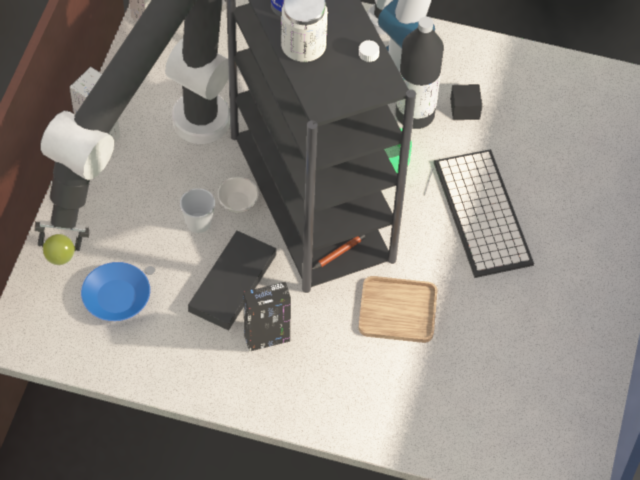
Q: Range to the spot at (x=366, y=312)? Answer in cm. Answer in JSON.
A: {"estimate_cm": 353}
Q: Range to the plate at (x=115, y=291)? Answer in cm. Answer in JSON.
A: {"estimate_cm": 354}
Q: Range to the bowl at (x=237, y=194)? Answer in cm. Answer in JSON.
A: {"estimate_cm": 368}
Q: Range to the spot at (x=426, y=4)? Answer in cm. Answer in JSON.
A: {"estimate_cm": 367}
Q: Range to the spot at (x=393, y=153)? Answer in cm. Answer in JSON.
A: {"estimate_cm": 375}
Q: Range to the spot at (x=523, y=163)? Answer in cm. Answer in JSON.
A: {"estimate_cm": 375}
